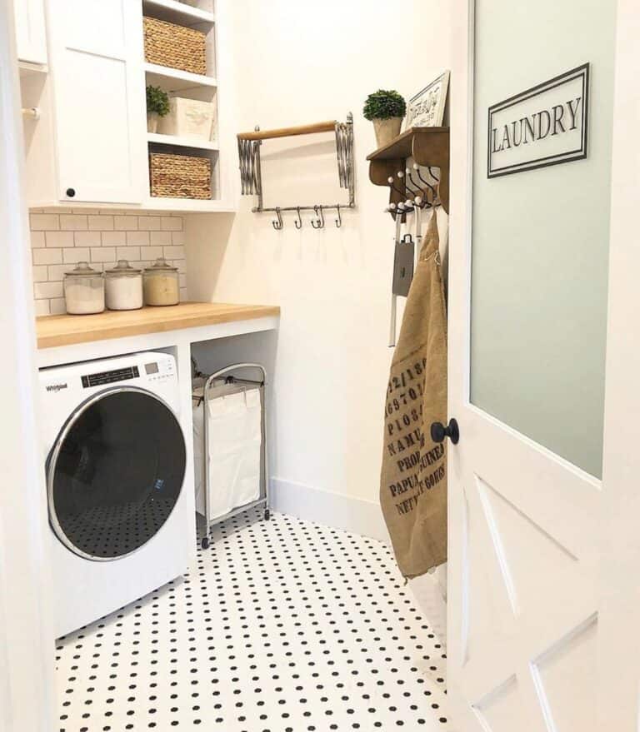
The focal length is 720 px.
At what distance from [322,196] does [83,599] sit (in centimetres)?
187

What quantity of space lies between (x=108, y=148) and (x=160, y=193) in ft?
1.07

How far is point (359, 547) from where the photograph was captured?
315 centimetres

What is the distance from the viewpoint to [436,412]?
6.86 ft

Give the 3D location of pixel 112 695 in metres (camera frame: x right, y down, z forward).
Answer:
(-0.62, 0.98, 2.15)

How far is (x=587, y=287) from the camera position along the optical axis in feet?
3.83

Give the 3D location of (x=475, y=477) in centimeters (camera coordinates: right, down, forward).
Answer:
(36, 26, 166)

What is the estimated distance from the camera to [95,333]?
2.52 metres

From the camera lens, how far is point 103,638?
8.09ft

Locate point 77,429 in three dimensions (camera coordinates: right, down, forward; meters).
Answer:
(-0.80, 0.21, 2.38)

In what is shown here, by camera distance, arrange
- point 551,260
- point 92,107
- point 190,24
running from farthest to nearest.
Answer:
point 190,24
point 92,107
point 551,260

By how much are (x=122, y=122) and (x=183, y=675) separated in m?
2.08

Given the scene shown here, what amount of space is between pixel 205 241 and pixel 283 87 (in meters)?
0.85

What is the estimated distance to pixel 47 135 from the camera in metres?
2.69

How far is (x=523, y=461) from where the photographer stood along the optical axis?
1390 millimetres

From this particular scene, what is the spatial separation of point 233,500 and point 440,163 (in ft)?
6.11

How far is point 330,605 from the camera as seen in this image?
2.65 metres

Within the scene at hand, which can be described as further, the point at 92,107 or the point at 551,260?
the point at 92,107

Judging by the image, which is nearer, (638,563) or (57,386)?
(638,563)

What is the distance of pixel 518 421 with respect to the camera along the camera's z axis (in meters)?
1.46

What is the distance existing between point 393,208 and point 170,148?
1.37 meters

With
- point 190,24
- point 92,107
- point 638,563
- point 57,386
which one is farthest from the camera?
point 190,24

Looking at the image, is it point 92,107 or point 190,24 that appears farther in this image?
point 190,24
